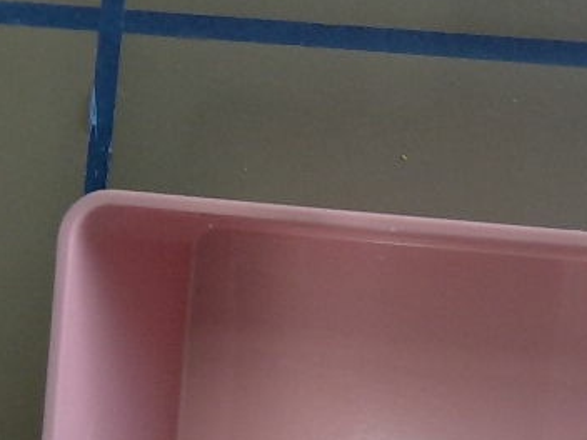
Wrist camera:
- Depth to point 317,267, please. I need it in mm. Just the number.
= 318
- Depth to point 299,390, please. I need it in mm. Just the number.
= 319
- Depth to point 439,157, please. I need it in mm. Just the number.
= 313
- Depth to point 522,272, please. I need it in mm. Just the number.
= 305
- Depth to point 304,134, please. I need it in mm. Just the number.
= 322
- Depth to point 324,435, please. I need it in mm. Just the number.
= 317
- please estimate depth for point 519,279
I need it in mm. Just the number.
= 305
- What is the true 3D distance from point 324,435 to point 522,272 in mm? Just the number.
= 105
